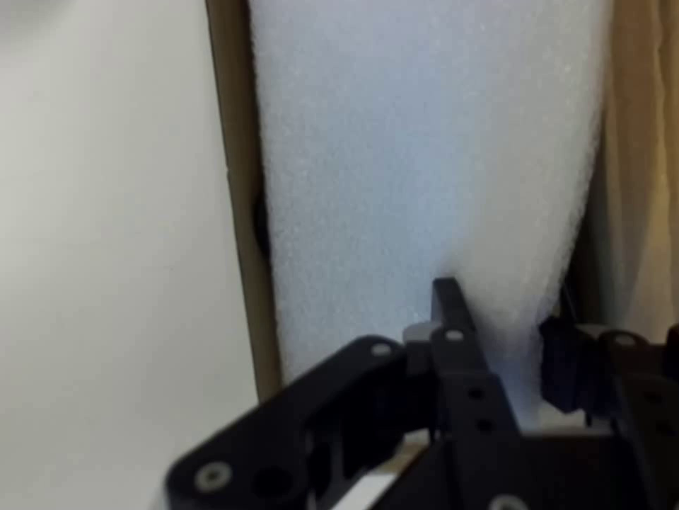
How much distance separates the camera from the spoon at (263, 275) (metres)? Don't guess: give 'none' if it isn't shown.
none
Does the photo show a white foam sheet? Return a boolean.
true
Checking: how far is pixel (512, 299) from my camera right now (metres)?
0.177 m
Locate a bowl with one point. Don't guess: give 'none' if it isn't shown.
none
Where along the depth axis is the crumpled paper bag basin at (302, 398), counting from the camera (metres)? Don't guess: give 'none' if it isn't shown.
none
